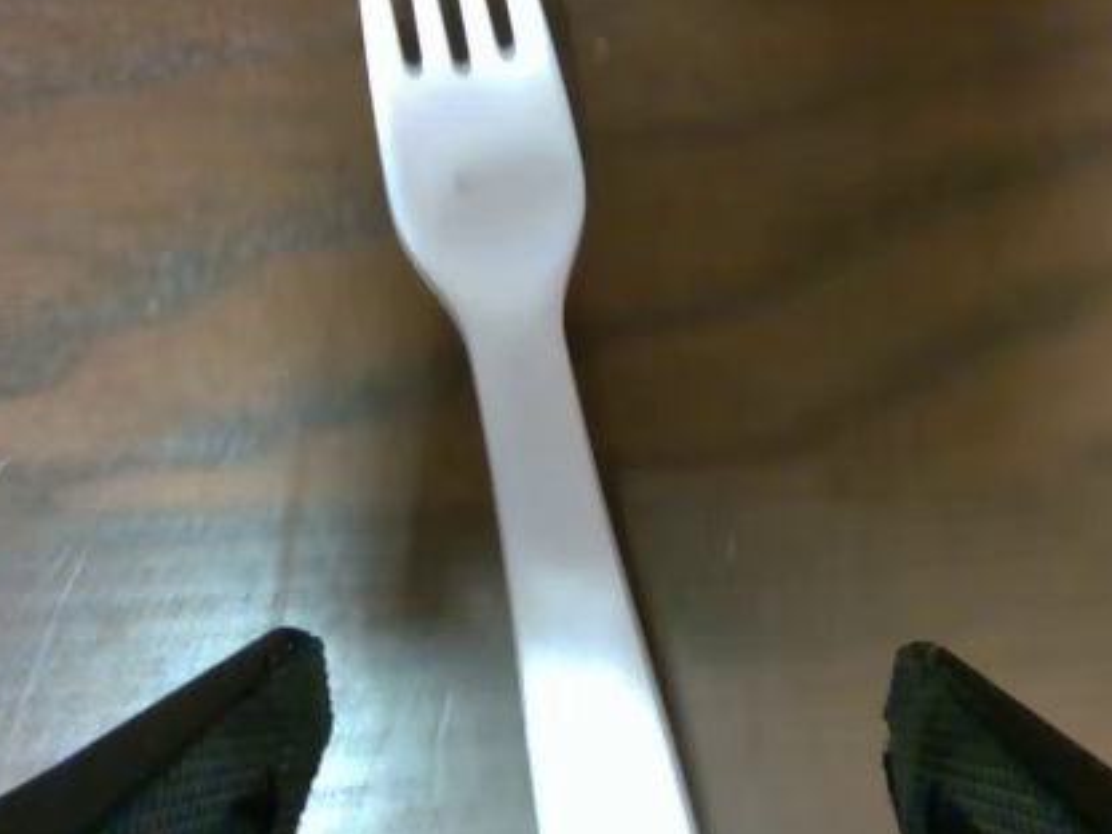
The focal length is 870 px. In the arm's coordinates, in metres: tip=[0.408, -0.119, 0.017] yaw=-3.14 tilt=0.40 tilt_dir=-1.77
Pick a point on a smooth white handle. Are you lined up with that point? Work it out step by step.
Smooth white handle: pixel (600, 747)
Going straight down, the gripper lands at: (584, 626)
Offset right in the image ~ 0.002 m
Offset up in the image ~ -0.018 m
Image right, in the arm's axes = (cos(yaw), sin(yaw)) = (cos(-3.14), sin(-3.14)) = (-1.000, -0.002)
Image up, in the arm's axes = (-sin(yaw), cos(yaw)) = (0.002, -1.000)
Move = offset right * image right + offset up * image up = 0.002 * (-1.000, -0.002) + (-0.018) * (0.002, -1.000) = (-0.002, 0.018) m
New position = tip + move = (0.408, -0.119) + (-0.002, 0.018) = (0.406, -0.101) m
Length of the move = sqrt((-0.002)**2 + 0.018**2) = 0.018 m
Lined up (within 0.02 m)? 0.018 < 0.02, so yes
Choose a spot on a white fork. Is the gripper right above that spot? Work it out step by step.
White fork: pixel (477, 124)
Going straight down, the gripper lands at: (584, 626)
Offset right in the image ~ -0.016 m
Offset up in the image ~ 0.069 m
Image right, in the arm's axes = (cos(yaw), sin(yaw)) = (cos(-3.14), sin(-3.14)) = (-1.000, -0.002)
Image up, in the arm's axes = (-sin(yaw), cos(yaw)) = (0.002, -1.000)
Move = offset right * image right + offset up * image up = -0.016 * (-1.000, -0.002) + 0.069 * (0.002, -1.000) = (0.016, -0.069) m
New position = tip + move = (0.408, -0.119) + (0.016, -0.069) = (0.424, -0.188) m
Length of the move = sqrt(0.016**2 + (-0.069)**2) = 0.071 m
Lined up (within 0.02 m)? 0.071 >= 0.02, so no
